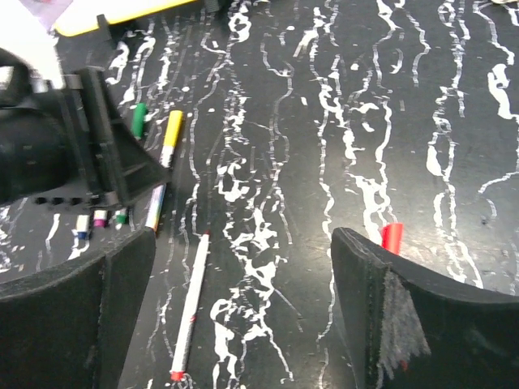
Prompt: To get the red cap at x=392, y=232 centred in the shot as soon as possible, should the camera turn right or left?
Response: right

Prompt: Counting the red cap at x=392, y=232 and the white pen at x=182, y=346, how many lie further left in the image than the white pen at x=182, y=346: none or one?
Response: none

